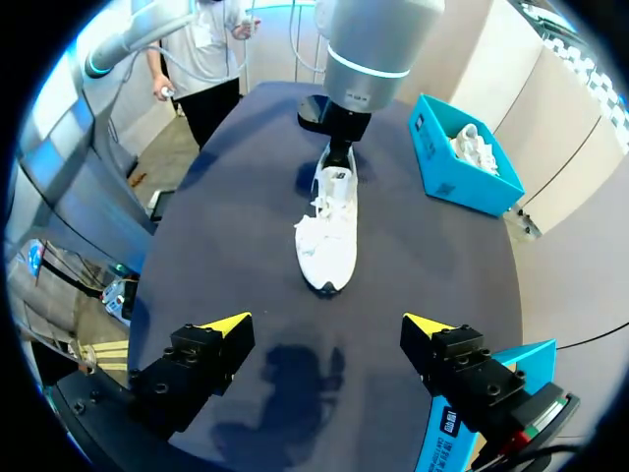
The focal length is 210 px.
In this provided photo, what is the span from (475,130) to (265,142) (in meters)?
0.70

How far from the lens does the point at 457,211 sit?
48.0 cm

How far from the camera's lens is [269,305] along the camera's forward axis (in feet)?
1.11

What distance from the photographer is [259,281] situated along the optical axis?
35.3cm

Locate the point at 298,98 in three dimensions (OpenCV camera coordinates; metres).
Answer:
(-0.113, -0.543, 0.644)

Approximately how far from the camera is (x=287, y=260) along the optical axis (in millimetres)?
377

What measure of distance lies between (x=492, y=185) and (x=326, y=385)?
58.6cm

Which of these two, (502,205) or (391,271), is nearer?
(391,271)

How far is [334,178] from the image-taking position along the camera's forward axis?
346mm

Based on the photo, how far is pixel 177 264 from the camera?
13.52 inches

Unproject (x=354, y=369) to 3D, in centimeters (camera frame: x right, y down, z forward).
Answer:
(4.5, 21.7, 30.4)

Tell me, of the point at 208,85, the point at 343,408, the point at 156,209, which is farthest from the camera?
the point at 156,209

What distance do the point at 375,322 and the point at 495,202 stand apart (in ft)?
1.59

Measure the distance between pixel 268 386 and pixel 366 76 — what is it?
0.46 m

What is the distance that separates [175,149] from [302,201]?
2.01m

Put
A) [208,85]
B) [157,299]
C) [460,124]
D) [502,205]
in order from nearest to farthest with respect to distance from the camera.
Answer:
1. [157,299]
2. [502,205]
3. [460,124]
4. [208,85]

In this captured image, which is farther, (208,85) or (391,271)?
(208,85)

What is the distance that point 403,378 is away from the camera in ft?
0.98

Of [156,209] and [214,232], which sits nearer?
[214,232]

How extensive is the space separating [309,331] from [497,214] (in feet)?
2.09

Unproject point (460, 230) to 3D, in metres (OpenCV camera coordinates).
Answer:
(0.340, -0.029, 0.454)

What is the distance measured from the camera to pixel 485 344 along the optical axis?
0.33 m

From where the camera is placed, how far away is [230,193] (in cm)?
42.8
